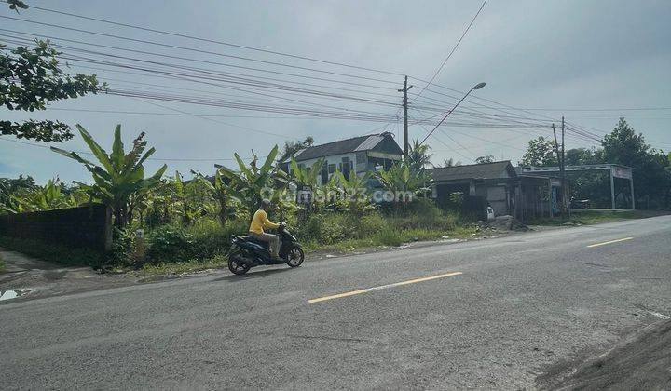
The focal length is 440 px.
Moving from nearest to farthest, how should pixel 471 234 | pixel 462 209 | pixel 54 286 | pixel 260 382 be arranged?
pixel 260 382
pixel 54 286
pixel 471 234
pixel 462 209

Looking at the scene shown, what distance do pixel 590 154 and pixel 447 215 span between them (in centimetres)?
4900

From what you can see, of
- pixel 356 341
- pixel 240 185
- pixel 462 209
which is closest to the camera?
pixel 356 341

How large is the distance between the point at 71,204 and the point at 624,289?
63.1 feet

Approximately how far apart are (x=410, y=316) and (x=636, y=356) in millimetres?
2367

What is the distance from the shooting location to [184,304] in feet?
22.3

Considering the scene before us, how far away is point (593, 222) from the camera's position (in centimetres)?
3028

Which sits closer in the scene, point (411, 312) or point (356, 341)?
point (356, 341)

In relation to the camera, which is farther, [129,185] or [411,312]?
[129,185]

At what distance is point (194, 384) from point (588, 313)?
16.2ft

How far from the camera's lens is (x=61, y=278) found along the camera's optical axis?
10.7 meters

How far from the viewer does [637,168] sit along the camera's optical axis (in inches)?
1889

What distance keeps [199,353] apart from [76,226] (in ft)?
37.2

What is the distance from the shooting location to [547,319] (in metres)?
5.45

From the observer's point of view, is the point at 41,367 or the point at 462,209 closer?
the point at 41,367

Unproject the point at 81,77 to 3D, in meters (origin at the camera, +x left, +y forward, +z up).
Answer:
(5.94, 10.30, 2.76)

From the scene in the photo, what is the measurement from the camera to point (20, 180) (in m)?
16.7

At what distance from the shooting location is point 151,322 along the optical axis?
19.0ft

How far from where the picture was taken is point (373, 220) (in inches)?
786

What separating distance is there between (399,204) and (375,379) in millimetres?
19893

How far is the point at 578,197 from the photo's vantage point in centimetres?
5284

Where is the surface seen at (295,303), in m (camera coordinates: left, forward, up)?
(0.59, 6.52, -1.59)

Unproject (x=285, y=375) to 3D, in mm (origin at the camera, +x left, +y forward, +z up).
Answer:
(438, 3863, -1582)
